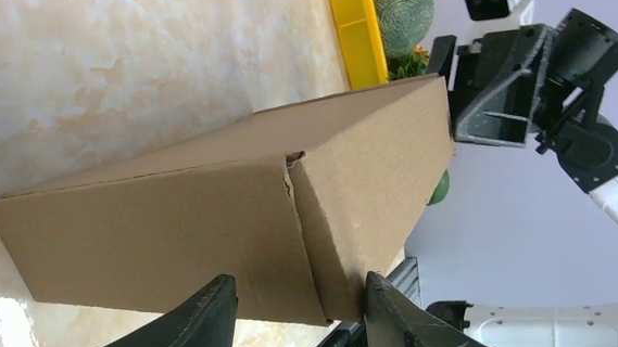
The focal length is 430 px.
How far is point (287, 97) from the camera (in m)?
0.484
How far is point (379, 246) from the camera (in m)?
0.174
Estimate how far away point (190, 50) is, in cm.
35.0
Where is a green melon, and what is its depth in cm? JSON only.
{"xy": [404, 3], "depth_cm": 57.6}
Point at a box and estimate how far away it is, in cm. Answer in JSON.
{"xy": [298, 198], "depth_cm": 13.5}
